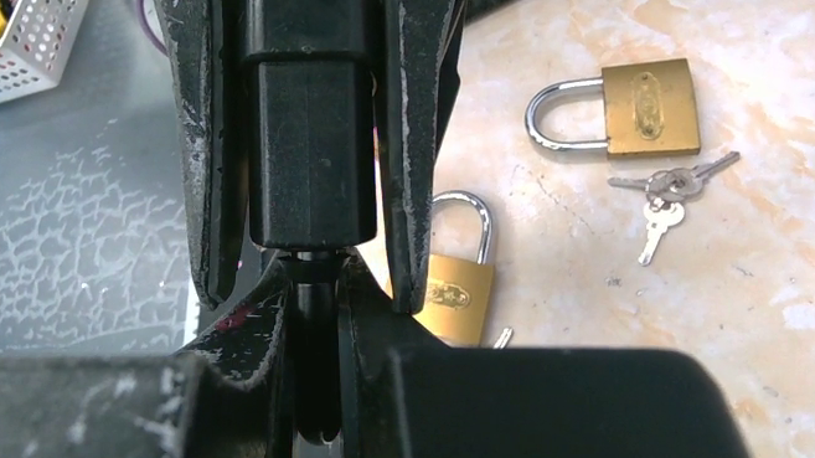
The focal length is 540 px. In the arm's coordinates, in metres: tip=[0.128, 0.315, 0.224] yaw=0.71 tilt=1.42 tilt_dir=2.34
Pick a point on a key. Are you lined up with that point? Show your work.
Key: at (664, 219)
Going straight down, the gripper lands at: (327, 254)
Offset right in the image ~ 0.130 m
Offset up in the image ~ 0.082 m
Image right, in the arm's axes = (cos(yaw), sin(yaw)) = (cos(0.71), sin(0.71)) = (0.758, 0.652)
Image up, in the arm's axes = (-sin(yaw), cos(yaw)) = (-0.652, 0.758)
Move = offset right * image right + offset up * image up = 0.130 * (0.758, 0.652) + 0.082 * (-0.652, 0.758) = (0.045, 0.147) m
Target = tip + move = (0.128, 0.315) + (0.045, 0.147) = (0.173, 0.462) m
Distance to move = sqrt(0.045**2 + 0.147**2) = 0.154 m
Lined up (within 0.02 m)? 0.154 >= 0.02, so no
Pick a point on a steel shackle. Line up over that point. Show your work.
Steel shackle: at (455, 195)
Going straight down, the gripper lands at: (327, 254)
Offset right in the image ~ 0.012 m
Offset up in the image ~ 0.120 m
Image right, in the arm's axes = (cos(yaw), sin(yaw)) = (cos(0.71), sin(0.71)) = (0.758, 0.652)
Image up, in the arm's axes = (-sin(yaw), cos(yaw)) = (-0.652, 0.758)
Move = offset right * image right + offset up * image up = 0.012 * (0.758, 0.652) + 0.120 * (-0.652, 0.758) = (-0.069, 0.099) m
Target = tip + move = (0.128, 0.315) + (-0.069, 0.099) = (0.059, 0.414) m
Distance to move = sqrt((-0.069)**2 + 0.099**2) = 0.121 m
Lined up already (within 0.02 m)? 0.121 >= 0.02, so no
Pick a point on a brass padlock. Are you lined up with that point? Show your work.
Brass padlock: at (649, 92)
Going straight down, the gripper lands at: (327, 254)
Offset right in the image ~ 0.142 m
Offset up in the image ~ 0.160 m
Image right, in the arm's axes = (cos(yaw), sin(yaw)) = (cos(0.71), sin(0.71)) = (0.758, 0.652)
Image up, in the arm's axes = (-sin(yaw), cos(yaw)) = (-0.652, 0.758)
Move = offset right * image right + offset up * image up = 0.142 * (0.758, 0.652) + 0.160 * (-0.652, 0.758) = (0.003, 0.214) m
Target = tip + move = (0.128, 0.315) + (0.003, 0.214) = (0.131, 0.529) m
Distance to move = sqrt(0.003**2 + 0.214**2) = 0.214 m
Lined up (within 0.02 m)? 0.214 >= 0.02, so no
